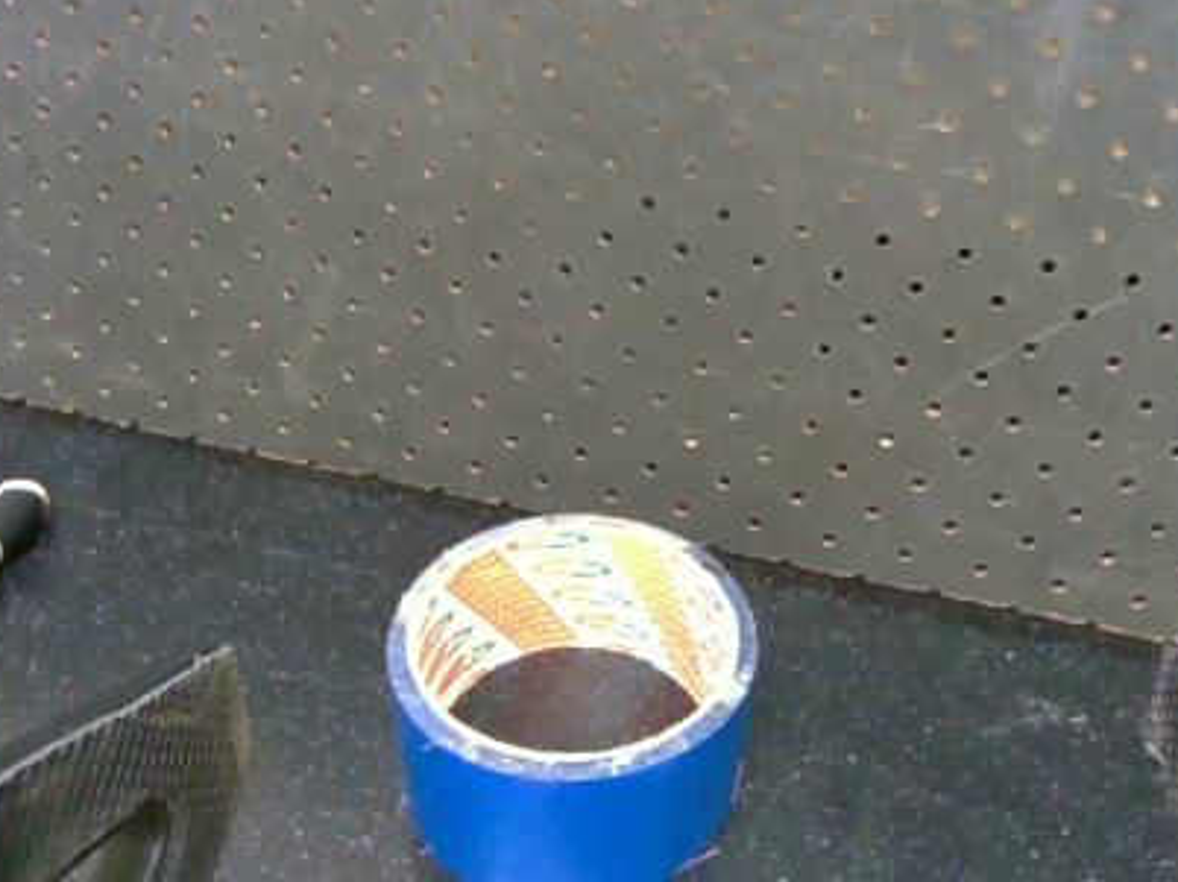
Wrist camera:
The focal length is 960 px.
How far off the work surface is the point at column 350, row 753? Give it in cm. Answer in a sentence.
It's 0.0 cm up.
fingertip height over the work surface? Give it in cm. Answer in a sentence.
The tips are 15.3 cm up.
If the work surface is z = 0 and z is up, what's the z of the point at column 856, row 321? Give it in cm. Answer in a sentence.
It's 8.9 cm up.
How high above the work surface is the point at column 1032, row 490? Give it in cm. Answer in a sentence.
Its height is 4.5 cm.
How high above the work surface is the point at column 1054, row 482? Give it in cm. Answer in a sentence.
Its height is 4.9 cm.
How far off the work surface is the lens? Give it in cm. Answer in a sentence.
The camera is at 22.9 cm.
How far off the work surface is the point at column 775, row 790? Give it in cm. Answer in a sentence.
It's 0.0 cm up.
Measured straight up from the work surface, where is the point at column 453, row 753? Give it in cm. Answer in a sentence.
Its height is 4.7 cm.
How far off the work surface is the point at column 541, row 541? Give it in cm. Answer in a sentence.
It's 4.8 cm up.
